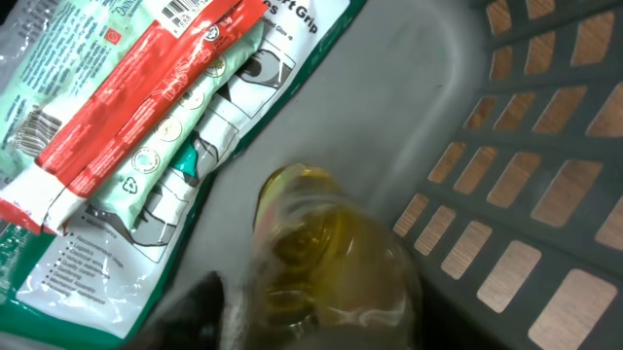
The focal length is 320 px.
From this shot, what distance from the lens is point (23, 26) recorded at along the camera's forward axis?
147 millimetres

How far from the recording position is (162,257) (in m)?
0.168

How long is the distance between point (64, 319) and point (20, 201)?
0.077 m

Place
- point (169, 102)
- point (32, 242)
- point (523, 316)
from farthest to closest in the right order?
point (32, 242)
point (169, 102)
point (523, 316)

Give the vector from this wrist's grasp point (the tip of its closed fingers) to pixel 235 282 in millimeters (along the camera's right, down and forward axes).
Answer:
(-47, 32, 99)

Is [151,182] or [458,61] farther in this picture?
[458,61]

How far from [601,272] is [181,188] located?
0.168 metres

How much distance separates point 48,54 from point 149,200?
77 mm

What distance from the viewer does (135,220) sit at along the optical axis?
0.166m

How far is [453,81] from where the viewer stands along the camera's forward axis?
189 mm

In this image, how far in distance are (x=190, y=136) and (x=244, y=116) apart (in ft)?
0.097

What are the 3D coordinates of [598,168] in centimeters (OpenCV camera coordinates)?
(9.3, -0.2, 10.2)

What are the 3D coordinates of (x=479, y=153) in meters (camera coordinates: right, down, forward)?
(0.083, -0.011, 0.156)

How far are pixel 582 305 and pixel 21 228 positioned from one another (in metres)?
0.237

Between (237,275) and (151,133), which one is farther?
(237,275)

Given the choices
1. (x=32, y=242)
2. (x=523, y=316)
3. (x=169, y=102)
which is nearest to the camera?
(x=523, y=316)

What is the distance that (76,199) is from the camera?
140 mm

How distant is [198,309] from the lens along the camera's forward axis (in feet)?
0.236

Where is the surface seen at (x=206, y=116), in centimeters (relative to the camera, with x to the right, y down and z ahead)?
(-5.4, -3.0, 16.1)

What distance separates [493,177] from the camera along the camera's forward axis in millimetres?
139

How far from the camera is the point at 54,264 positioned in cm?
16.8

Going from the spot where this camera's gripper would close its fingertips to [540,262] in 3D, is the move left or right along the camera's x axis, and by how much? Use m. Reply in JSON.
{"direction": "right", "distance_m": 0.076}

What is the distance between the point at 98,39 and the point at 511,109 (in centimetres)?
19.2

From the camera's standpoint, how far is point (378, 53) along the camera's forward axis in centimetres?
18.4

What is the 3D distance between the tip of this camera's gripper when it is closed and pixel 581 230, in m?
0.087

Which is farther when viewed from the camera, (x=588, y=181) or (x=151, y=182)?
(x=151, y=182)

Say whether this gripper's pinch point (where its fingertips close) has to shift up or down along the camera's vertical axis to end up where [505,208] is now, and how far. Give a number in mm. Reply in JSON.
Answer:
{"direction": "up", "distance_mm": 21}
